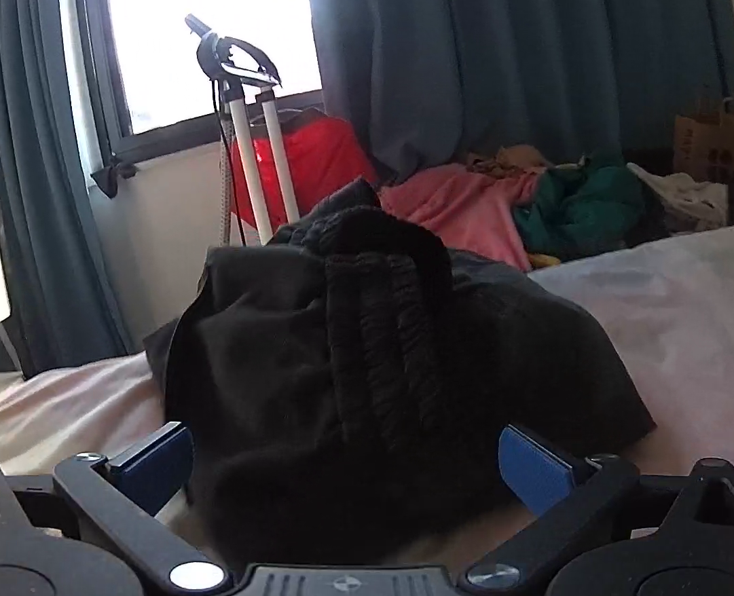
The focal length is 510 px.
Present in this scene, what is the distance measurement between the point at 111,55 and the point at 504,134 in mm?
1339

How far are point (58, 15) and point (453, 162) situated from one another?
137.7 cm

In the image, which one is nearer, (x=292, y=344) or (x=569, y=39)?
(x=292, y=344)

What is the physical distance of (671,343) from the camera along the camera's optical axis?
37.1 cm

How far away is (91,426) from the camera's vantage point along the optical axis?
13.65 inches

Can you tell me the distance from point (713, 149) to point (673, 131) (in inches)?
9.07

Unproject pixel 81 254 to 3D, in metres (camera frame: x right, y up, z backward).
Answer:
(-0.928, 0.145, -1.467)

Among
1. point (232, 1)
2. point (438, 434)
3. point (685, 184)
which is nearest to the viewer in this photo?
point (438, 434)

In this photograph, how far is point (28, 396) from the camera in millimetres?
381

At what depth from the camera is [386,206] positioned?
1302 millimetres

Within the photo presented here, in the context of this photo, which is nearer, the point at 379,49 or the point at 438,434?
the point at 438,434

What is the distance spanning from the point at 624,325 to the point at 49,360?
1.73 m

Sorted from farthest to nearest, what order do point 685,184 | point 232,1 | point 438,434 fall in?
point 232,1 > point 685,184 > point 438,434

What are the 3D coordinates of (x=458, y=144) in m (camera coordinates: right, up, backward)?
(0.274, 0.456, -1.445)

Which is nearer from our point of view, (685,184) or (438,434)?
(438,434)

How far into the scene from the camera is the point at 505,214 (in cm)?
117.0

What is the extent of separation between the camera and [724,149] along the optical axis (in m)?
1.26

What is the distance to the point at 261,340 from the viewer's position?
0.28m

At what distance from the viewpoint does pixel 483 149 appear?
1469mm

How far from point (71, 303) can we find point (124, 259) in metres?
0.24

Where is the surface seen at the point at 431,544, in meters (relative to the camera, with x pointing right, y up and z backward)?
(0.035, -0.131, -0.248)

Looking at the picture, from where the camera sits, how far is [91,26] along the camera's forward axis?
1.39m

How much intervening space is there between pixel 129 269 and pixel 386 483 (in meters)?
1.57
